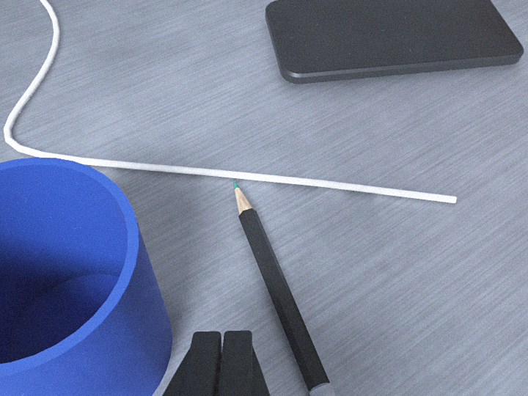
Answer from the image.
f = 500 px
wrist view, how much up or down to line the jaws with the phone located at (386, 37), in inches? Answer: 4.1 in up
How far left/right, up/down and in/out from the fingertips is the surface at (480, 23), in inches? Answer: 6.2 in right, 4.5 in up and 7.9 in forward
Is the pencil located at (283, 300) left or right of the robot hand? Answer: right
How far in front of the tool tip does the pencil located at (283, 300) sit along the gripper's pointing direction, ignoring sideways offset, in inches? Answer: about 2.3 in
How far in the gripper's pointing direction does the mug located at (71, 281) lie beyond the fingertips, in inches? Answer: about 2.7 in
